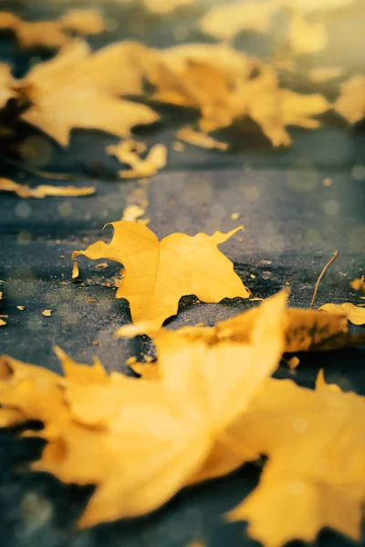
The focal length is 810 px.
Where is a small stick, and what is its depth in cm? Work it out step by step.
Position in the image: (321, 275)
Edges: (309, 308), (335, 251)
Size in the image = √((335 − 309)² + (308 − 251)²) = 63 px
Physical size ≈ 3.1 cm
Distance = focal length × physical size ÷ size in the image = 810 × 3.1 ÷ 63 = 39.9 cm
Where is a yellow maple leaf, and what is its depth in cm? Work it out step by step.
Position in the image: (244, 322)
Edges: (118, 329), (362, 335)
Size in the image = √((362 − 118)² + (335 − 329)²) = 244 px
Physical size ≈ 11.7 cm
Distance = focal length × physical size ÷ size in the image = 810 × 11.7 ÷ 244 = 38.8 cm
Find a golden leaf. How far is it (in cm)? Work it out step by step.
Position in the image: (168, 266)
Edges: (73, 255), (241, 281)
Size in the image = √((241 − 73)² + (281 − 255)²) = 170 px
Physical size ≈ 9.2 cm
Distance = focal length × physical size ÷ size in the image = 810 × 9.2 ÷ 170 = 43.8 cm
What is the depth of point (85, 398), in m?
0.321
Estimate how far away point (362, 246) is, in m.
0.558
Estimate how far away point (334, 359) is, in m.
0.405
